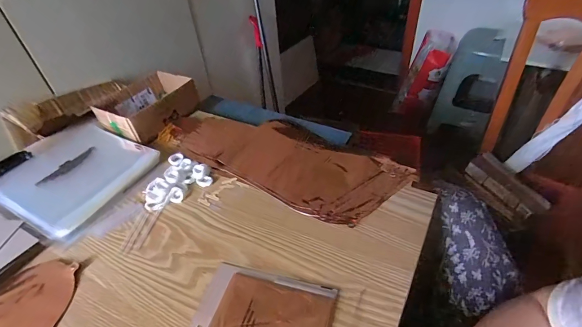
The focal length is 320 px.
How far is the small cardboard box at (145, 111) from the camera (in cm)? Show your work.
Opposite edges: (108, 130), (193, 80)
Real size ≈ 22.6 cm
Apparent size = sqrt((193 - 108)^2 + (130 - 80)^2) = 99 px
Distance = focal length * real size / apparent size = 320 * 22.6 / 99 = 73.1 cm
